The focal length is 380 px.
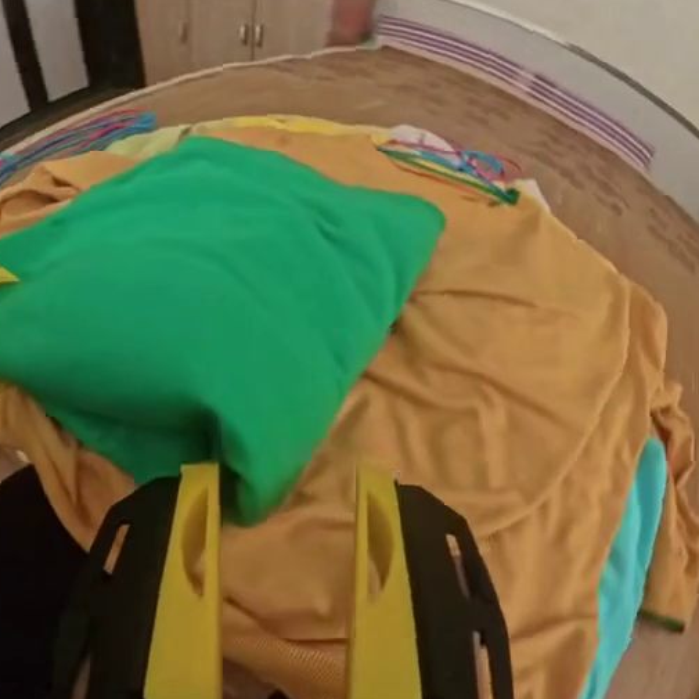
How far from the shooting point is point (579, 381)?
0.967 ft

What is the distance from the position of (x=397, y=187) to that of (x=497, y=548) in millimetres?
376

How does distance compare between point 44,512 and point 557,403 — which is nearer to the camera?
point 44,512

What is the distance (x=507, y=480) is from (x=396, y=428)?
0.08 m

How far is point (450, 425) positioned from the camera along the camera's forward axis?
245 millimetres

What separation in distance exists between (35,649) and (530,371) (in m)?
0.36

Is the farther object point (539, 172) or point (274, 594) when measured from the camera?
point (539, 172)

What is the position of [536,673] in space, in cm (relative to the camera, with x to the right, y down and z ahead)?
(11.6, 16.4, 15.2)

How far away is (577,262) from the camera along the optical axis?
436 mm

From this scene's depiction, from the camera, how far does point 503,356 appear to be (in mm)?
284

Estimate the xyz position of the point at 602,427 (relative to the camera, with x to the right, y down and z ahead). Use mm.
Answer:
(206, 47, 279)

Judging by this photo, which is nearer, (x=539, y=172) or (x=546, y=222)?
(x=546, y=222)

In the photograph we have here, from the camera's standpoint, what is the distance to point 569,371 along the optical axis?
0.975 ft

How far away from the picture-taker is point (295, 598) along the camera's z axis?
6.27 inches

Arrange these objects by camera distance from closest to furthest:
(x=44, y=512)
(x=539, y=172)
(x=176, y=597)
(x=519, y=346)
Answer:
(x=176, y=597), (x=44, y=512), (x=519, y=346), (x=539, y=172)

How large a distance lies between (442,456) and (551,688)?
155 millimetres

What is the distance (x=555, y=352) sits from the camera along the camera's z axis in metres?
0.31

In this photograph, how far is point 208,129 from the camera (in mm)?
478

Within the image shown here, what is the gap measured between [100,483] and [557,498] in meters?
0.28

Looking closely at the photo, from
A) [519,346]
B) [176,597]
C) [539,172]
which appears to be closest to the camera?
[176,597]

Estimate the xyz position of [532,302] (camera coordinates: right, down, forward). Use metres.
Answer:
(0.163, -0.049, 0.339)

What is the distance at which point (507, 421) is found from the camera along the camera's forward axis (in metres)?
0.25

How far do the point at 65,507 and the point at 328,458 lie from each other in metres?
0.15
